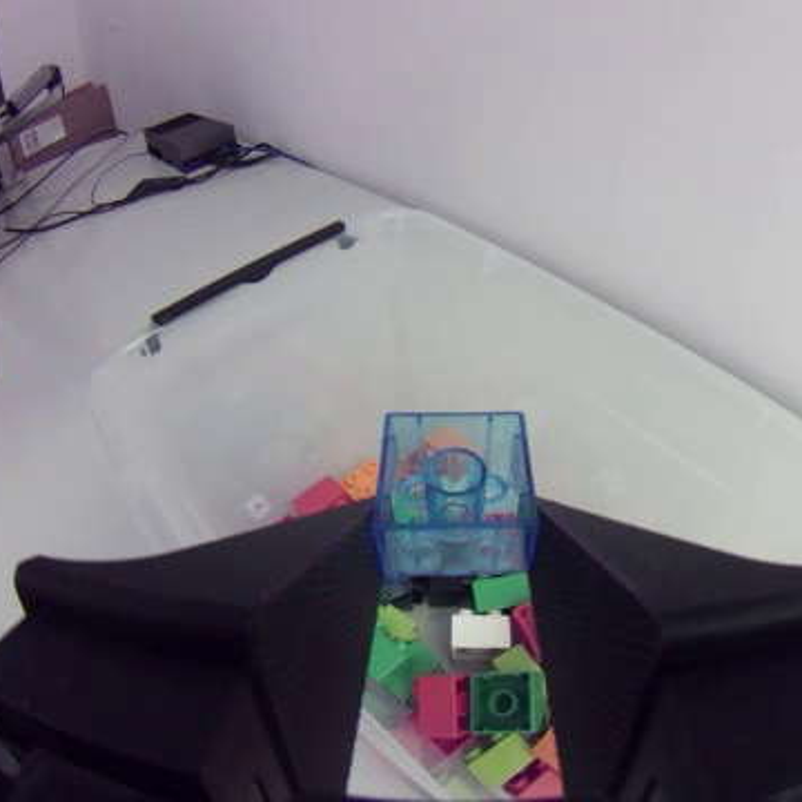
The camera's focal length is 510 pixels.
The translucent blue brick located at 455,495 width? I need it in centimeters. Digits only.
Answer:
3.2
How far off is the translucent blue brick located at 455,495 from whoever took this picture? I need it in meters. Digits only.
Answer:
0.102
